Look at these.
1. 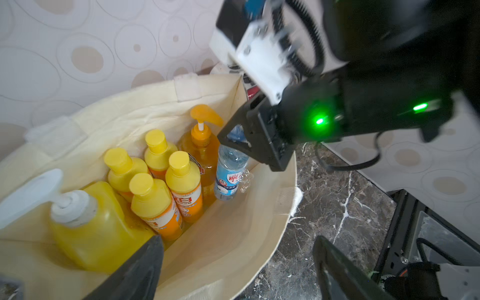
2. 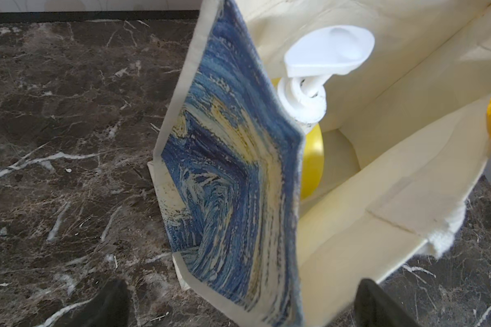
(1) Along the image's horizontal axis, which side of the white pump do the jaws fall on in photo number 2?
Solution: left
